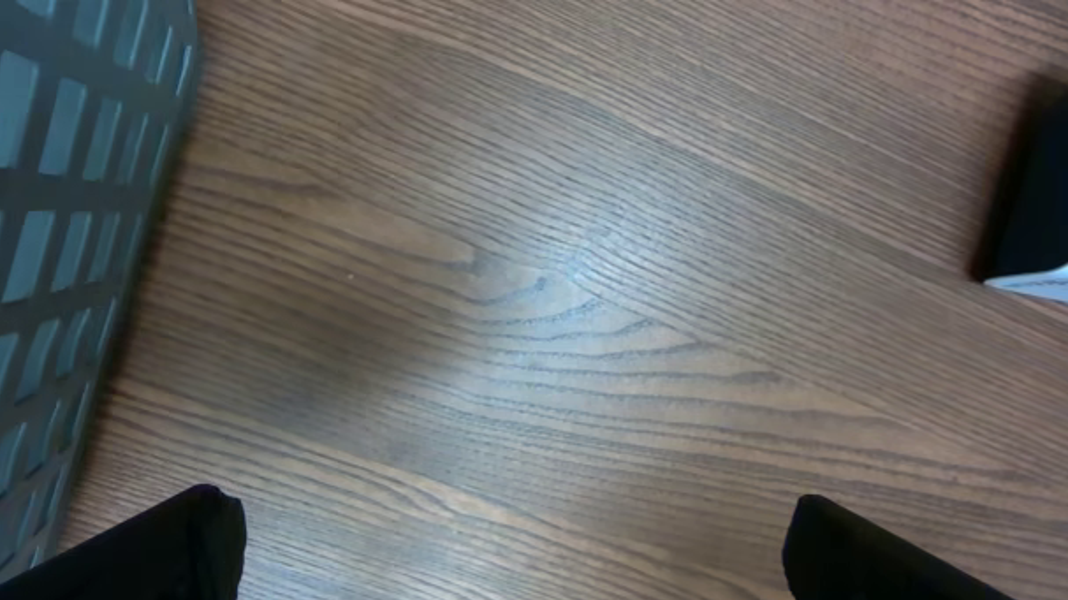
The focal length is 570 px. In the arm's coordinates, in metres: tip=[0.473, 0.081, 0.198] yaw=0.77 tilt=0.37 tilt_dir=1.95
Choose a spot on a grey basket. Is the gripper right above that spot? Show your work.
Grey basket: at (71, 71)
Going straight down, the gripper lands at: (447, 338)
Error right in the image ~ -0.103 m
Error up in the image ~ 0.090 m
Image right, in the arm's axes = (cos(yaw), sin(yaw)) = (cos(0.77), sin(0.77)) = (0.718, 0.696)
Image up, in the arm's axes = (-sin(yaw), cos(yaw)) = (-0.696, 0.718)
Move = error right * image right + error up * image up = -0.103 * (0.718, 0.696) + 0.090 * (-0.696, 0.718) = (-0.137, -0.007) m
Goal = tip + move = (0.473, 0.081) + (-0.137, -0.007) = (0.336, 0.074) m
Length of the move = sqrt((-0.137)**2 + (-0.007)**2) = 0.137 m
Lined up (within 0.02 m)? 0.137 >= 0.02, so no
